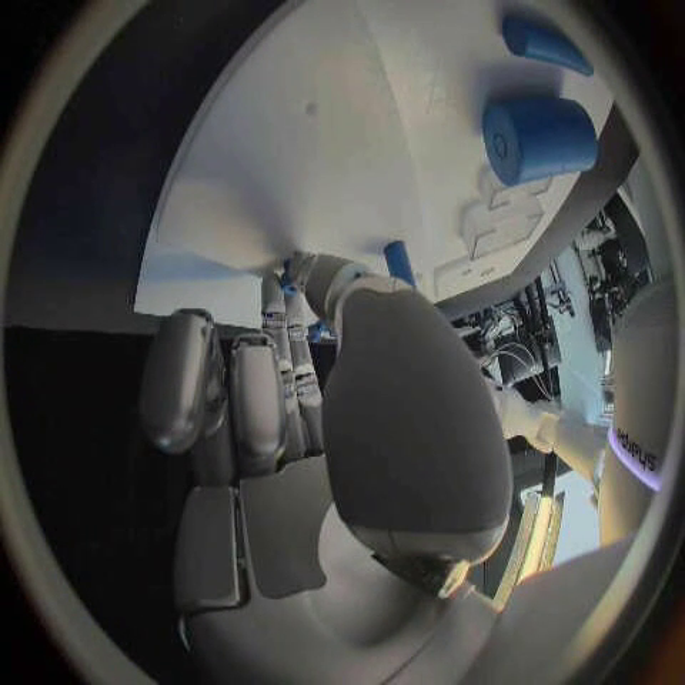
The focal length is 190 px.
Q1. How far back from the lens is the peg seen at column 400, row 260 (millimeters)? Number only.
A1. 124

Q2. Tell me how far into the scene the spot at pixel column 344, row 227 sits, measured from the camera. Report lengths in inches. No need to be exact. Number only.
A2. 5

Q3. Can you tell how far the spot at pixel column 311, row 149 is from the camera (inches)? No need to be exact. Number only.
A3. 3

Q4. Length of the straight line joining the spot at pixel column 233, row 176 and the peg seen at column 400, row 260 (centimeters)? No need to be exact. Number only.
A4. 11

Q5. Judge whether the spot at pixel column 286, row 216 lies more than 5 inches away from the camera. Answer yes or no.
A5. no

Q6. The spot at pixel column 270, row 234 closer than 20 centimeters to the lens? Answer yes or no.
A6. yes

